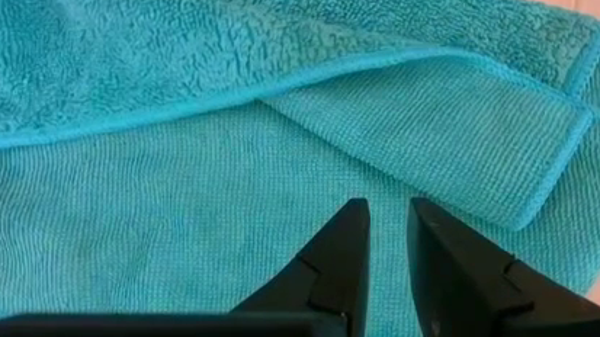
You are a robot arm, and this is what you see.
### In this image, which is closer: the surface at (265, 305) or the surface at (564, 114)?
the surface at (265, 305)

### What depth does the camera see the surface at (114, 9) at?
19.4cm

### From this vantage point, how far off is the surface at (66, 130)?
19.4cm

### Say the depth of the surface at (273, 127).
18.5cm

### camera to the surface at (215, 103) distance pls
18.2cm

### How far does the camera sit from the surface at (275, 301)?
6.3cm

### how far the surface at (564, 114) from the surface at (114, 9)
18.1cm

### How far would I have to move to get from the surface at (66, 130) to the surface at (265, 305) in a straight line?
16.2cm

